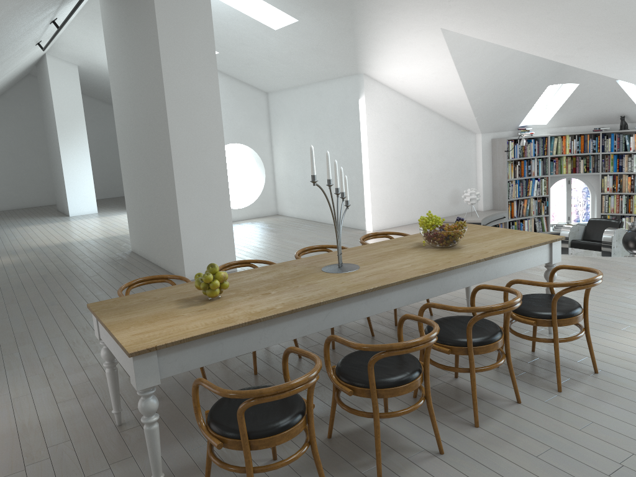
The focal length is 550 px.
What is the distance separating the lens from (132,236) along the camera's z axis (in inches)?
353

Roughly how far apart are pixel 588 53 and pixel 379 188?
154 inches

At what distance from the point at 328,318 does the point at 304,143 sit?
7880 mm

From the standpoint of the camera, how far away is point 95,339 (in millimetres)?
5071

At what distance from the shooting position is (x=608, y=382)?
141 inches

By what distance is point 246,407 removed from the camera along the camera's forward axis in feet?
7.43

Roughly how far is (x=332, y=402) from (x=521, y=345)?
1.88 m

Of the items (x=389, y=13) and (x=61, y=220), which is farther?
(x=61, y=220)

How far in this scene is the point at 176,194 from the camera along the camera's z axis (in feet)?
22.2

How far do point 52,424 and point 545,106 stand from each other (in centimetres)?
993

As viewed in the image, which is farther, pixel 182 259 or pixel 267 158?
pixel 267 158

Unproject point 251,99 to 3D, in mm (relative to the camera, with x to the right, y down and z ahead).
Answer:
(-1385, -2573, 11526)

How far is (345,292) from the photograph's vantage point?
10.6 feet

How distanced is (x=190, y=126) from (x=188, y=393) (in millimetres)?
3823

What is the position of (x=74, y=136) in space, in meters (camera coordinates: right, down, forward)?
(-6.31, -2.21, 14.29)

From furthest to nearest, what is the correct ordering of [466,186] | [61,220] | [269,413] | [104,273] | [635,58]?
[61,220] > [466,186] > [104,273] > [635,58] > [269,413]

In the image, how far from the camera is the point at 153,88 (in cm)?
691

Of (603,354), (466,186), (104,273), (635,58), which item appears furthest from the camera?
(466,186)

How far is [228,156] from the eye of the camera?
18.7m

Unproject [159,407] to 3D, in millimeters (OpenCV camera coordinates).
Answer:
(-1060, 1241, 3677)

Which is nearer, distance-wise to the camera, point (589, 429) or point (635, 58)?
point (589, 429)

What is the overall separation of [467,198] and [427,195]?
28.0 inches

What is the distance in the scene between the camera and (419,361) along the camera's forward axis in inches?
118
